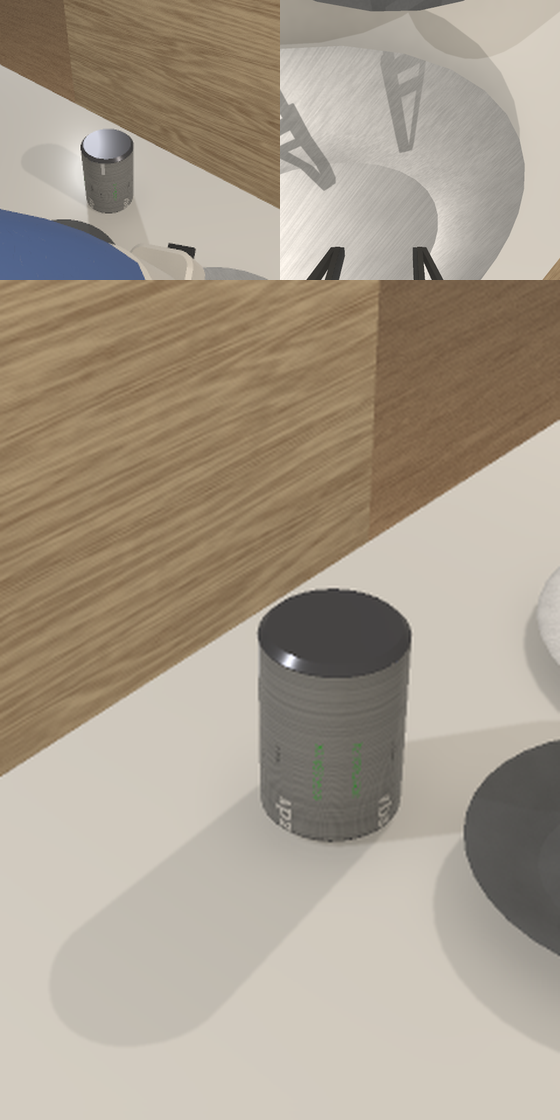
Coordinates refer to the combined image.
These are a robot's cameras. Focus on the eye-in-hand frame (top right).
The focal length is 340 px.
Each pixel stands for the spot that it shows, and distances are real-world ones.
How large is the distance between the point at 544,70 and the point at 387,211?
110mm

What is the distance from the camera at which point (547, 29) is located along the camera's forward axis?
0.537ft

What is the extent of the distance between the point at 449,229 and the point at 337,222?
0.075 meters

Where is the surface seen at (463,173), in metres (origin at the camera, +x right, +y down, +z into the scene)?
(0.023, 0.018, 0.179)

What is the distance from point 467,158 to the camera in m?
0.172

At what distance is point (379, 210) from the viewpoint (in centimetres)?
17.3

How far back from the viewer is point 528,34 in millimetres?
160

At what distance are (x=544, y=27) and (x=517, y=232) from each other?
0.550 feet

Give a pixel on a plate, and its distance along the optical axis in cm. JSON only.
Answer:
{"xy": [332, 167], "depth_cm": 14.5}

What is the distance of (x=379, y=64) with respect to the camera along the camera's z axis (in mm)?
116

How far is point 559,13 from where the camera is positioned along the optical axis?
0.531 ft

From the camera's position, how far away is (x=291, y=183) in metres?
0.139

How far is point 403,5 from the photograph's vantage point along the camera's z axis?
0.100 m

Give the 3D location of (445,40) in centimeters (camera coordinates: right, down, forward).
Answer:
(1.0, -4.1, 14.1)

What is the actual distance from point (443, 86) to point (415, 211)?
0.268 feet
